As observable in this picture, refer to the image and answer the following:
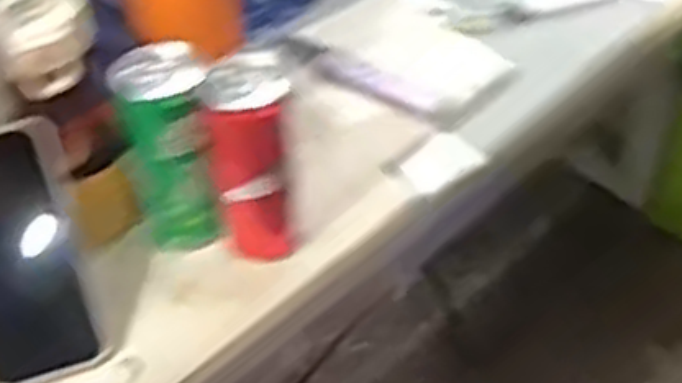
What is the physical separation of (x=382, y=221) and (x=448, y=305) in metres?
0.833

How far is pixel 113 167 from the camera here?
799 mm

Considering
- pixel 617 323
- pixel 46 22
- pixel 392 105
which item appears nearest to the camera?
pixel 46 22

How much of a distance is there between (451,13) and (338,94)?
144 millimetres

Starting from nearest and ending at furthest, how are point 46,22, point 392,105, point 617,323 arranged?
point 46,22 < point 392,105 < point 617,323

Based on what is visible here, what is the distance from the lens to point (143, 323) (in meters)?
0.765

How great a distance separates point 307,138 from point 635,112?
85.1 cm

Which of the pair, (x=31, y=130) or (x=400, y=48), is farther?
(x=400, y=48)

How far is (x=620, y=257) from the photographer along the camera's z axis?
5.941 feet

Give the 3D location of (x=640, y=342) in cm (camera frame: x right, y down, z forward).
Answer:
(43.8, 22.2, 168.5)

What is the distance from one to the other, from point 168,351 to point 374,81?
28.9 cm

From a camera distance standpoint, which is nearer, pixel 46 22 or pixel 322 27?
pixel 46 22

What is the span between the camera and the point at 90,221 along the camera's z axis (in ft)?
2.589

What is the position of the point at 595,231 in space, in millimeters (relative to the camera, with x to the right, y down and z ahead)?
(411, 64, 1844)

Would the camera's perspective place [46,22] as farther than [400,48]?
No

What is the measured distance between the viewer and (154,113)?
0.720 m

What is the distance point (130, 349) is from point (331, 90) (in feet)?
0.914

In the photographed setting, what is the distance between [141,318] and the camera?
2.520 feet

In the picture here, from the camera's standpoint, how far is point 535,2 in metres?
0.998

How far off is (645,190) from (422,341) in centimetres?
39.7

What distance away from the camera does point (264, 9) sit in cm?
111.1

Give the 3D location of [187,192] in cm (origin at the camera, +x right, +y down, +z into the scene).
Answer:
(-10.4, 0.0, 76.8)

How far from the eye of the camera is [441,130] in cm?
89.4
